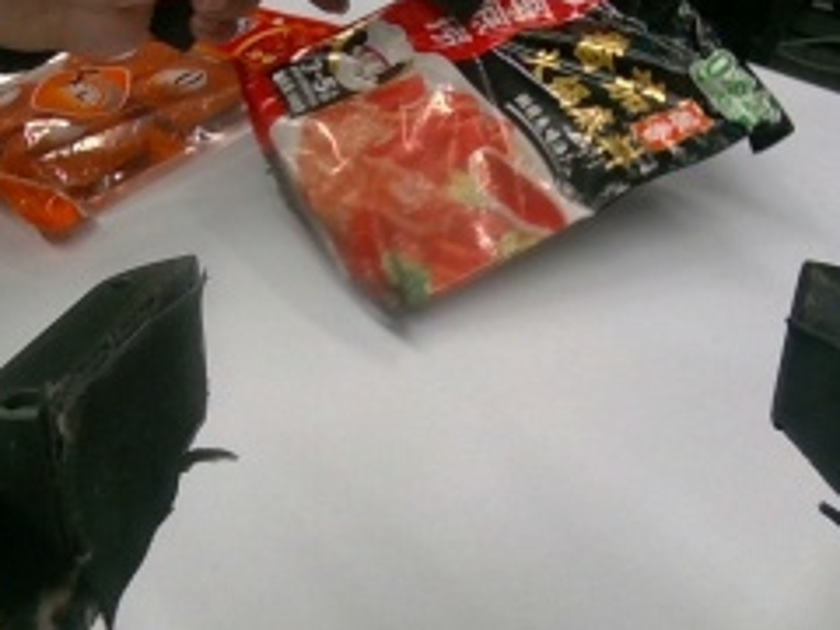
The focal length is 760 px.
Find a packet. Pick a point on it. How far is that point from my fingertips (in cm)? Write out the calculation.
Where the fingertips would meet: at (474, 313), depth ≈ 11.2 cm
Packet: at (456, 134), depth ≈ 33.0 cm
Ahead = object depth - fingertip depth = 33.0 - 11.2 = 21.8 cm
Right of the fingertips ≈ 0.9 cm
Down from the fingertips ≈ -6.4 cm
Straight-line distance = sqrt(ahead^2 + right^2 + down^2) = sqrt(21.8^2 + 0.9^2 + (-6.4)^2) = 22.7 cm
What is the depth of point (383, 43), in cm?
35.2
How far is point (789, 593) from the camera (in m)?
0.226
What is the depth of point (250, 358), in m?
0.306
